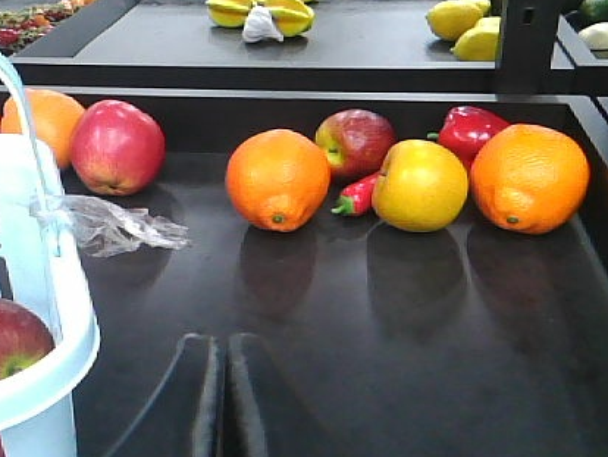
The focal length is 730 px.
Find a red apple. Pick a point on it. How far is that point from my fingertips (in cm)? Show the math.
Where the fingertips would meet: at (224, 390), depth ≈ 12.0 cm
Red apple: at (357, 135), depth ≈ 72.0 cm
Ahead = object depth - fingertip depth = 72.0 - 12.0 = 60.0 cm
Right of the fingertips ≈ 13.3 cm
Down from the fingertips ≈ -10.2 cm
Distance = √(ahead² + right² + down²) = √(60.0² + 13.3² + (-10.2)²) = 62.3 cm
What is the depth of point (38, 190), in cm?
36.9
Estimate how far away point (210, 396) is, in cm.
9.5
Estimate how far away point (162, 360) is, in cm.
52.4
